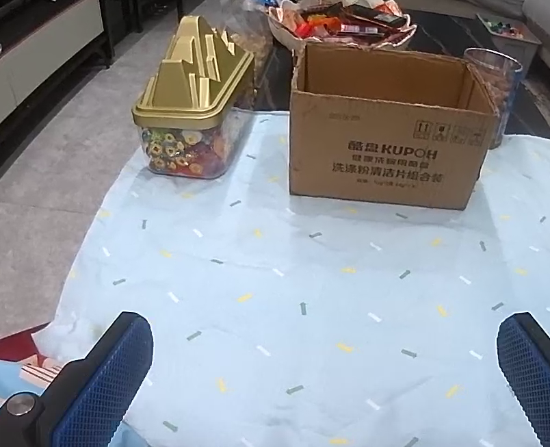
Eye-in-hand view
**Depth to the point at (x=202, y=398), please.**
~35 cm

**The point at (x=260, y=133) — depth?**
~63 cm

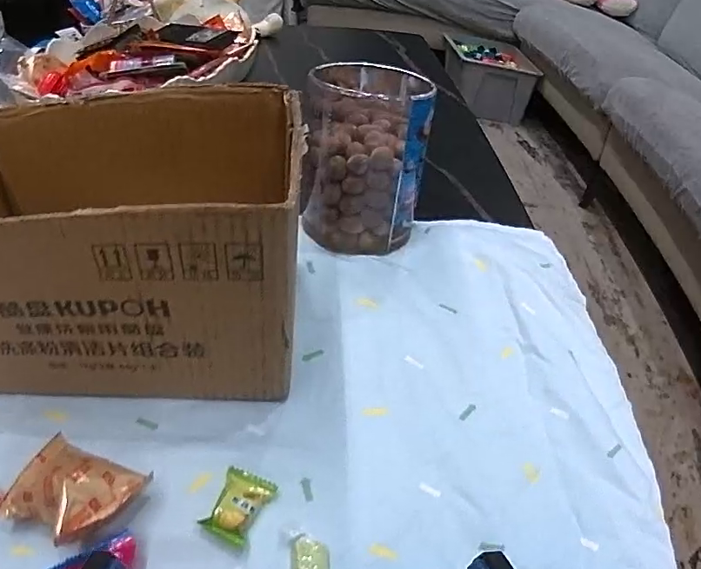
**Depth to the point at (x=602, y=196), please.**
~138 cm

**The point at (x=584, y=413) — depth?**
~35 cm

